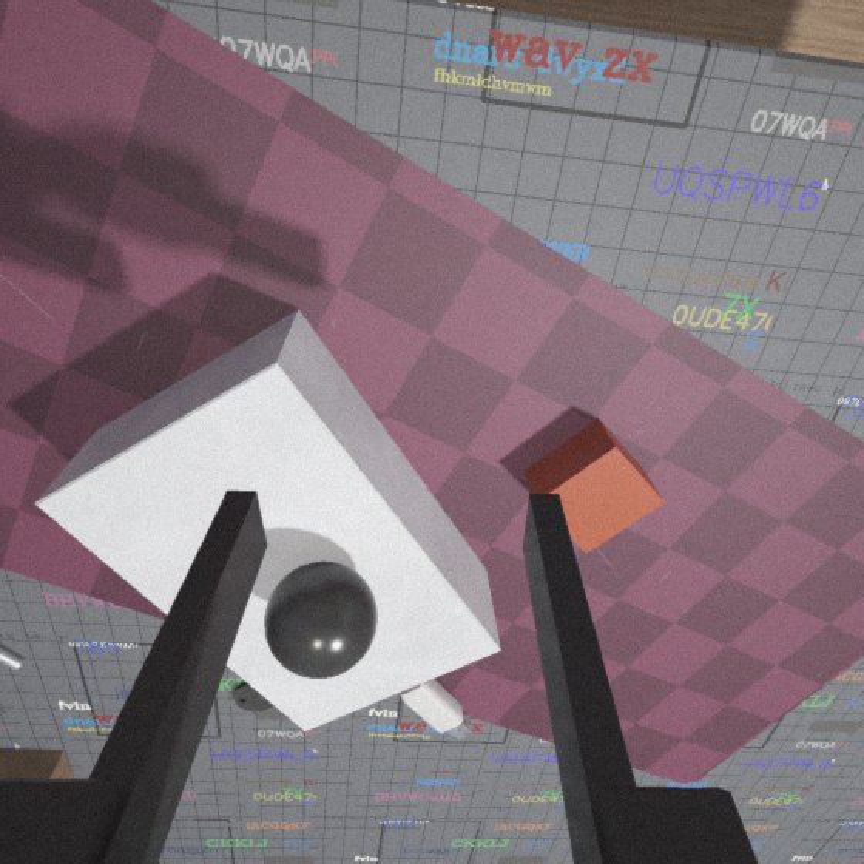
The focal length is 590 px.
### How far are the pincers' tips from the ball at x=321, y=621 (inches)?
2.7 inches from the fingertips.

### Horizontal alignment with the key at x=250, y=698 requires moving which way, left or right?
Confirmed: left.

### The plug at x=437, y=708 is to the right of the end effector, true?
Yes.

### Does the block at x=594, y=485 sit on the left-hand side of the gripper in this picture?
No.

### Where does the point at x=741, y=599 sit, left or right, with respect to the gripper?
Right for the point at x=741, y=599.

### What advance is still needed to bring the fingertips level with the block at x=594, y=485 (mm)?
86 millimetres in the pointing direction.

